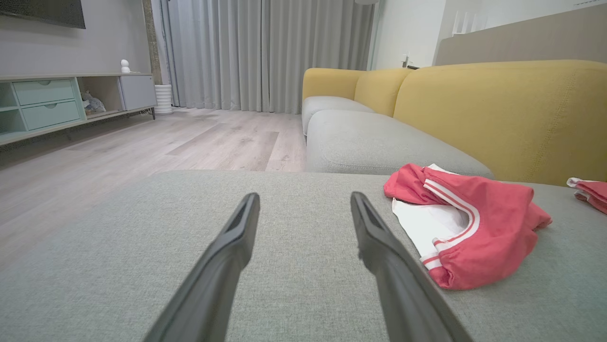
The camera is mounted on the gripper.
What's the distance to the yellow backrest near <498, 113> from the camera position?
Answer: Roughly 30.5 in from the viewpoint.
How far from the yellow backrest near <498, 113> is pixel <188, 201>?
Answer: Around 38.6 in.
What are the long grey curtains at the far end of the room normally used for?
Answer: Blocking light and providing privacy
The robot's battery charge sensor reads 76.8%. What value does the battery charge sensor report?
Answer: The battery charge sensor reports 76.8%.
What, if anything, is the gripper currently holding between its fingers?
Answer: The gripper is not holding anything between its fingers.
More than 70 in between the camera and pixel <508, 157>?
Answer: nope
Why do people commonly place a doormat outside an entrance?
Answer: People use a doormat to wipe dirt and moisture from their shoes before entering.
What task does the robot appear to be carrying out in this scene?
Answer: Possibly tidying up clothing
